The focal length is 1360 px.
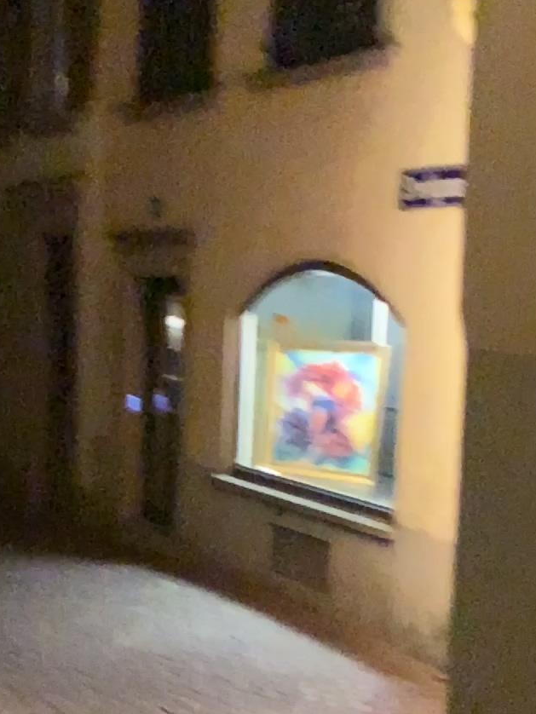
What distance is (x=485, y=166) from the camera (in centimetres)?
446

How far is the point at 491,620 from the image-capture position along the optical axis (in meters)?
4.34

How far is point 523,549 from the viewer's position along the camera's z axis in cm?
417

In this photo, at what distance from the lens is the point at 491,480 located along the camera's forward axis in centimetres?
437
